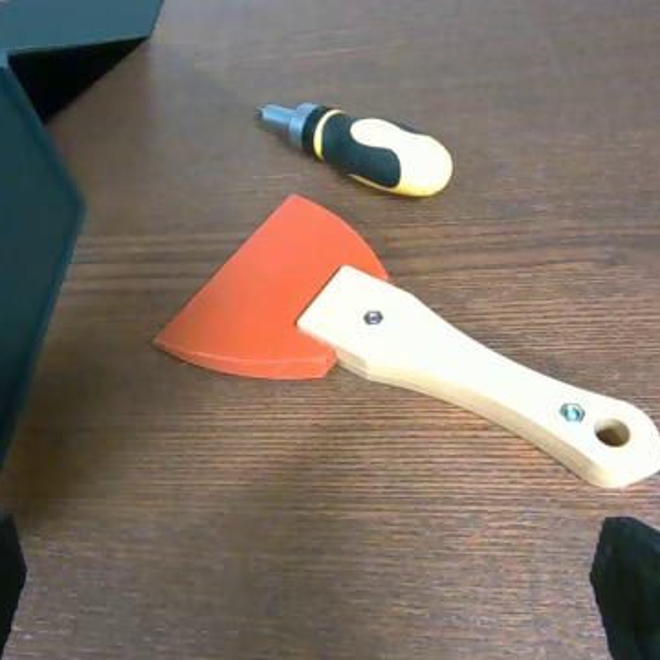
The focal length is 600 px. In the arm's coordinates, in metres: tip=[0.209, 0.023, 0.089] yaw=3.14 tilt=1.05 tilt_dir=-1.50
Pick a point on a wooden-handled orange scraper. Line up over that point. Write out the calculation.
Wooden-handled orange scraper: pixel (301, 308)
Spot straight below the gripper: (352, 642)
Error right in the picture ≈ -0.014 m
Error up in the picture ≈ 0.118 m
Picture right, in the arm's axes = (cos(yaw), sin(yaw)) = (cos(3.14), sin(3.14)) = (-1.000, 0.002)
Picture up, in the arm's axes = (-sin(yaw), cos(yaw)) = (-0.002, -1.000)
Move = error right × picture right + error up × picture up = -0.014 × (-1.000, 0.002) + 0.118 × (-0.002, -1.000) = (0.014, -0.118) m
New position = tip + move = (0.209, 0.023) + (0.014, -0.118) = (0.223, -0.095) m
Distance to move = √(0.014² + (-0.118)²) = 0.119 m
Lined up before moving (within 0.02 m)? 0.119 ≥ 0.02, so no
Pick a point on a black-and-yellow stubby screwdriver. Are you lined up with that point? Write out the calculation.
Black-and-yellow stubby screwdriver: pixel (395, 158)
Spot straight below the gripper: (352, 642)
Error right in the picture ≈ 0.028 m
Error up in the picture ≈ 0.186 m
Picture right, in the arm's axes = (cos(yaw), sin(yaw)) = (cos(3.14), sin(3.14)) = (-1.000, 0.002)
Picture up, in the arm's axes = (-sin(yaw), cos(yaw)) = (-0.002, -1.000)
Move = error right × picture right + error up × picture up = 0.028 × (-1.000, 0.002) + 0.186 × (-0.002, -1.000) = (-0.028, -0.186) m
New position = tip + move = (0.209, 0.023) + (-0.028, -0.186) = (0.181, -0.163) m
Distance to move = √((-0.028)² + (-0.186)²) = 0.188 m
Lined up (within 0.02 m)? 0.188 ≥ 0.02, so no
